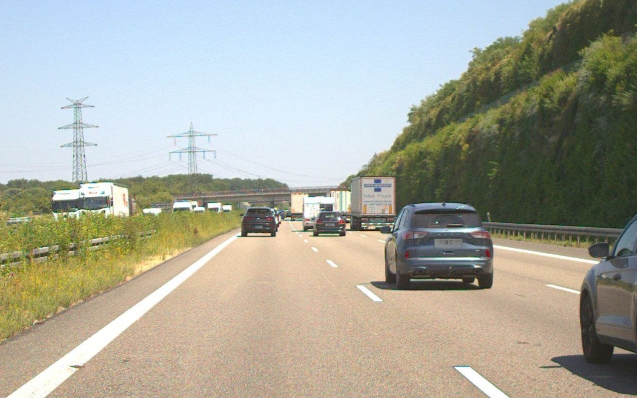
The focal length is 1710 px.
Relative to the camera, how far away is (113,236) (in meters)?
46.2

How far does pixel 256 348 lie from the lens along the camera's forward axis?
61.4 feet

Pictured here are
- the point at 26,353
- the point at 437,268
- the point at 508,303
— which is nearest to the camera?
the point at 26,353

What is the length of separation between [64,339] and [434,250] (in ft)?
40.6

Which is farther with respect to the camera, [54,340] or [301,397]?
[54,340]

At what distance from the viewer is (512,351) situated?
18230mm

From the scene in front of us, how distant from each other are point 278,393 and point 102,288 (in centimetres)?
1561

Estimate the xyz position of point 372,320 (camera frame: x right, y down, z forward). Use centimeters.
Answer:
(73, 164, 2309)

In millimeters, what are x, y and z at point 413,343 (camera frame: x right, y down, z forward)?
(1081, 1627, 19387)

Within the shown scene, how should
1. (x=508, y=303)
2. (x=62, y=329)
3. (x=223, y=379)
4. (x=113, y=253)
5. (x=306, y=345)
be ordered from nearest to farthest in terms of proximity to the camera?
(x=223, y=379), (x=306, y=345), (x=62, y=329), (x=508, y=303), (x=113, y=253)

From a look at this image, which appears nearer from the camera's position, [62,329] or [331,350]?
[331,350]

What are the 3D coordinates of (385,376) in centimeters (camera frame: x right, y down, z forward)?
(61, 160, 1549)

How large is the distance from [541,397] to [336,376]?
232 centimetres

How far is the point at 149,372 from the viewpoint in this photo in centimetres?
1581

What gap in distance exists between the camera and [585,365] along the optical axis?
1650 centimetres

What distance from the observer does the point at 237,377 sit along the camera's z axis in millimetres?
15448

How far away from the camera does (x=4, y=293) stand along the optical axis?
22676 millimetres

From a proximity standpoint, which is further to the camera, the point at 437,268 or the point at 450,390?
the point at 437,268

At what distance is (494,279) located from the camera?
31.8 metres

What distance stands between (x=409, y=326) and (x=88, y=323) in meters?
4.28

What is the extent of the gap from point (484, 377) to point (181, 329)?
6931 mm

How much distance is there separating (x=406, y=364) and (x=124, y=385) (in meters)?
3.30

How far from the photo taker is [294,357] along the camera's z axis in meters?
17.5
